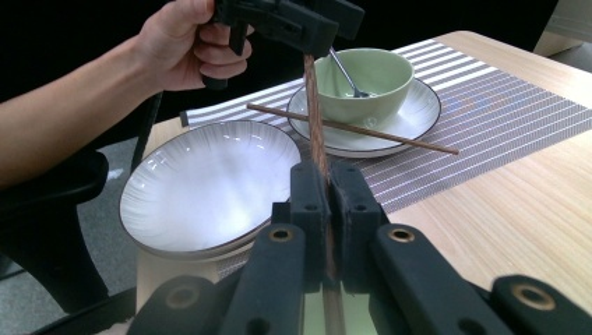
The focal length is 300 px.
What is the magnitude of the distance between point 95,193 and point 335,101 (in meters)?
0.287

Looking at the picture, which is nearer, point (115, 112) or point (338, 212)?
point (338, 212)

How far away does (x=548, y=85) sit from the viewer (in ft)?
1.304

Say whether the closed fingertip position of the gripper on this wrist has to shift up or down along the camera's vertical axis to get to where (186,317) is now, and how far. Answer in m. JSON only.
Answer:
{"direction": "down", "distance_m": 0.019}

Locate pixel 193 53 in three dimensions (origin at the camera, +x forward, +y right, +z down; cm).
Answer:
(28.1, -9.4, -10.5)

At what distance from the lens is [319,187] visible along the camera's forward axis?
92 millimetres

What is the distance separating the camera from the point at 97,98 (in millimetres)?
293

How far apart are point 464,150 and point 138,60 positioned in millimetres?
343

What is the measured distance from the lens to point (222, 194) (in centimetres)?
31.9

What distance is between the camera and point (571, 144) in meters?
0.316

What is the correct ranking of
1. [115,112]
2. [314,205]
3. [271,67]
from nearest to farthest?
[314,205] → [115,112] → [271,67]

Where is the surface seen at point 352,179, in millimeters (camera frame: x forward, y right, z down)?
(94, 18, 4)

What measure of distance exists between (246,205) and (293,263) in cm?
24.4

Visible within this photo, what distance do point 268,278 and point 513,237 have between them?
269 mm

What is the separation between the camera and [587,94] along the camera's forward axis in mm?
374

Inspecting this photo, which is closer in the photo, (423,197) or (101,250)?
(423,197)

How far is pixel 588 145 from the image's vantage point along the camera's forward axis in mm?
312

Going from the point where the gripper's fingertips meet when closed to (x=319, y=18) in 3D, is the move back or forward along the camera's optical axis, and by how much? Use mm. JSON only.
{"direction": "forward", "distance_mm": 74}

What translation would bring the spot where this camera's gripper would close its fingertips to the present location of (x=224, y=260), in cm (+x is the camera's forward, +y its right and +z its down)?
(16.0, -7.3, 7.8)

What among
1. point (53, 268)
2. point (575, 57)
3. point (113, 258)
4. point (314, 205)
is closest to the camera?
point (314, 205)

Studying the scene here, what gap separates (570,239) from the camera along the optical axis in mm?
242

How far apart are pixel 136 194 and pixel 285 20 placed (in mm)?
224

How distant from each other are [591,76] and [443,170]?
28.3 cm

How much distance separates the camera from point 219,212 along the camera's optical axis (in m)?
0.300

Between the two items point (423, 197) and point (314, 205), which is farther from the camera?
point (423, 197)

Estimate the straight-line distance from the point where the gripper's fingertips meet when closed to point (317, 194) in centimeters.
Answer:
2.5

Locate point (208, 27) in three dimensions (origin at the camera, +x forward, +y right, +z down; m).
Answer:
(0.252, -0.072, -0.116)
